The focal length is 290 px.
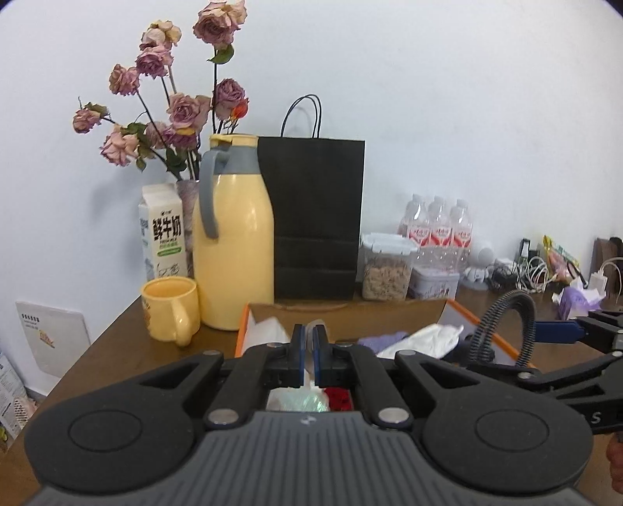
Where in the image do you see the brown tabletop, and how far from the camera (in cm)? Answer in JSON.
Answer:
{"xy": [128, 350], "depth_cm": 37.3}

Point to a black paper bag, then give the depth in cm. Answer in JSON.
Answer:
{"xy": [315, 218], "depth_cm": 57.2}

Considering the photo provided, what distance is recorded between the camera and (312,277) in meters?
0.60

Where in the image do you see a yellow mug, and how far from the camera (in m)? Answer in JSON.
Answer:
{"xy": [171, 307], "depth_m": 0.391}

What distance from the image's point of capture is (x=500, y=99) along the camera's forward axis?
60.3 cm

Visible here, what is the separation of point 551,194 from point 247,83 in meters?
0.96

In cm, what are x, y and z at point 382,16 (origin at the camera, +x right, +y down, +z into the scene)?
(19.0, -62.7, 53.5)

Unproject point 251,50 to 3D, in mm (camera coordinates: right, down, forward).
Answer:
(-139, -504, 556)

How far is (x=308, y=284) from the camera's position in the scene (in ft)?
1.98

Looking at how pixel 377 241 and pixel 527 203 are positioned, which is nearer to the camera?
pixel 377 241

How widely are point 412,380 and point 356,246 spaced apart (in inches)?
20.36

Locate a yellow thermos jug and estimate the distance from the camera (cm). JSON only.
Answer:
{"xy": [233, 249], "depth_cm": 43.1}

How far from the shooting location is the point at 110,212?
0.65 m

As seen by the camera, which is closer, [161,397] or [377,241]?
[161,397]

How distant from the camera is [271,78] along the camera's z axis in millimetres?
582

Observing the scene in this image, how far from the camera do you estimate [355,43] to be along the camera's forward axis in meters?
0.56

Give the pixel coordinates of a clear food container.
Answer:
[385, 266]

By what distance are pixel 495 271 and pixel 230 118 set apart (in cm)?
75.0

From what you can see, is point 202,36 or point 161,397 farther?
point 202,36

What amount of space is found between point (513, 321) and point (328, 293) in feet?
1.38

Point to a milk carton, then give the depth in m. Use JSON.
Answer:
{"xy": [163, 233], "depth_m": 0.496}

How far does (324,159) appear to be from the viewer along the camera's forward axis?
1.777ft

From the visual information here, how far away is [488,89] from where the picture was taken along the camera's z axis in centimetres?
59.5
